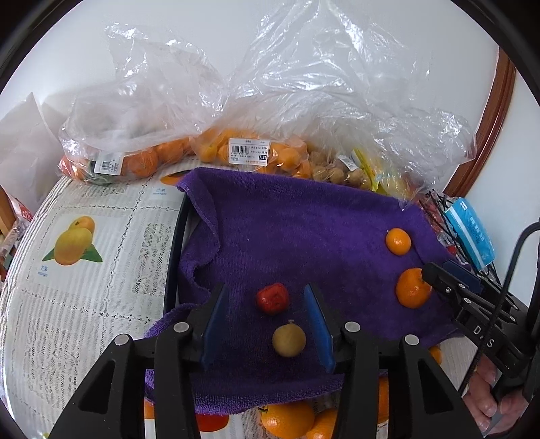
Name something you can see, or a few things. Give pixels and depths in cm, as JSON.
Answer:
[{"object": "purple towel", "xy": [304, 229], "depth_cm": 22.4}, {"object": "yellow berry", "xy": [289, 338], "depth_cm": 12.2}]

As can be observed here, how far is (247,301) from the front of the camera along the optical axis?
0.157 m

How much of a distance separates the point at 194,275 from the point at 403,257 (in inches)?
9.93

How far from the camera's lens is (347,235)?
0.234 meters

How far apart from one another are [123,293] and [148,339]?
9.4 centimetres

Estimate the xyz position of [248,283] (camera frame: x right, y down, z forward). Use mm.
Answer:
(-15, 41, 168)

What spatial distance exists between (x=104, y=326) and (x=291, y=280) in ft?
0.544

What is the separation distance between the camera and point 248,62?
0.482 ft

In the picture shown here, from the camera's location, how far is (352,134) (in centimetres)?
24.4

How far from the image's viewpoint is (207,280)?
158mm

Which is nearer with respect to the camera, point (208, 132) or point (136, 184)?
point (136, 184)

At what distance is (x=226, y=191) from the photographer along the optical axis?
21.6 cm

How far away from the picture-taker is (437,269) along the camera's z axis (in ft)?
0.441

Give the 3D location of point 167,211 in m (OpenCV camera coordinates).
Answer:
(-0.104, -0.024, 0.202)

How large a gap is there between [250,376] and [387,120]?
29.3cm

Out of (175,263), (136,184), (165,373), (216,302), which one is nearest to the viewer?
(165,373)

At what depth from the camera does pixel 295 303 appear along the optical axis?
16.5 centimetres

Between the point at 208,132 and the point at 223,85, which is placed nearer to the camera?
the point at 223,85
